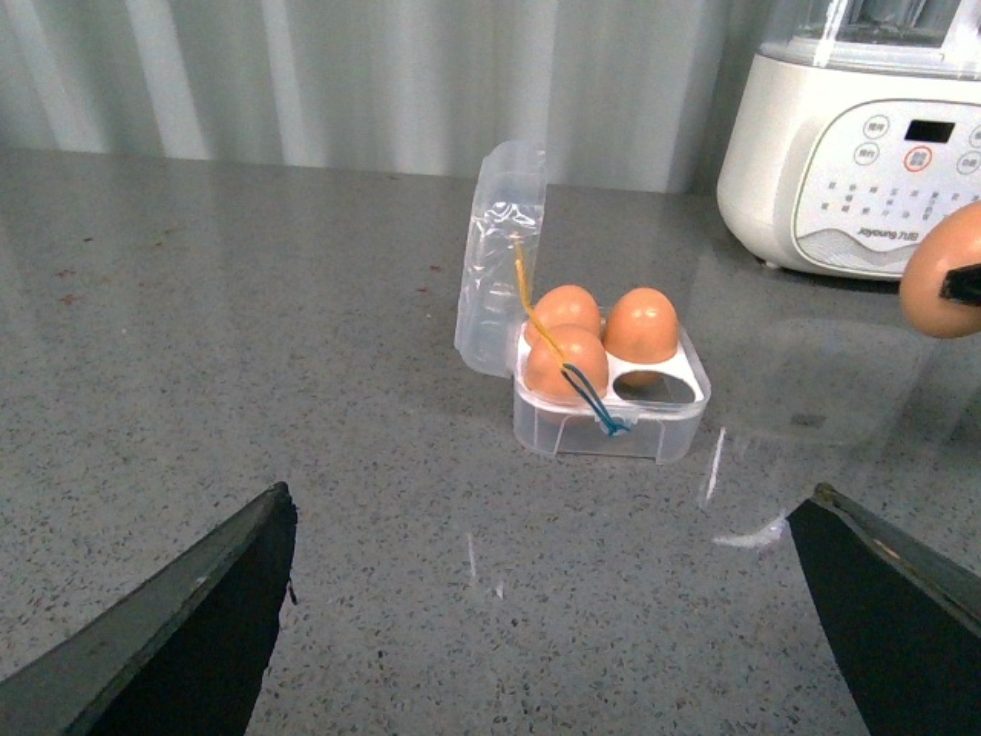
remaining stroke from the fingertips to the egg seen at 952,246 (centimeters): 17.7
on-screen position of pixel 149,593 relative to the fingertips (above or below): below
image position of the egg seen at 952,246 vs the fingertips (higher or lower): higher
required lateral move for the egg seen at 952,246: right
